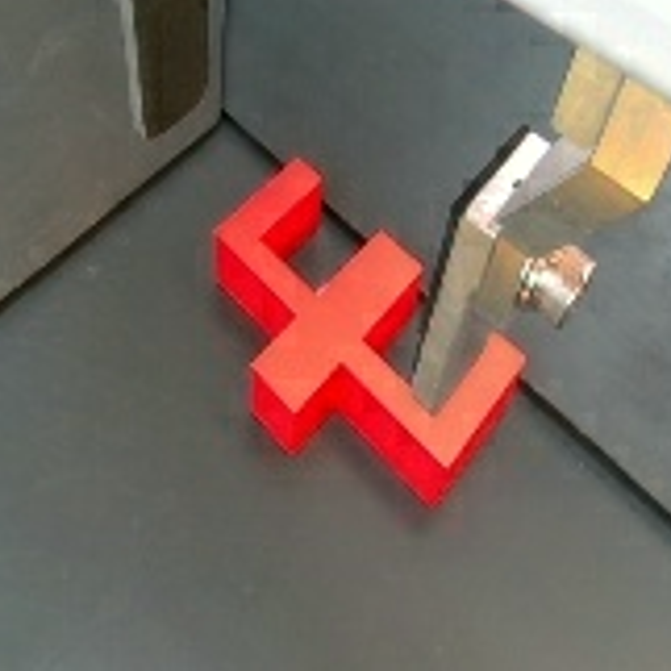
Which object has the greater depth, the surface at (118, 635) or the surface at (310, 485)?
The surface at (310, 485)

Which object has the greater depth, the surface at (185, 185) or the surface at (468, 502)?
The surface at (185, 185)

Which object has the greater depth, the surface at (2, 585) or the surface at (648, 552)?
The surface at (648, 552)

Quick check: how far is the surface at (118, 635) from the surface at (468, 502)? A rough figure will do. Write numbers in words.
Seventeen centimetres

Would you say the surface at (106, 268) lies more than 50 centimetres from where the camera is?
No

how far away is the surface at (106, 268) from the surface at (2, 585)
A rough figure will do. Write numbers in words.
Fifteen centimetres

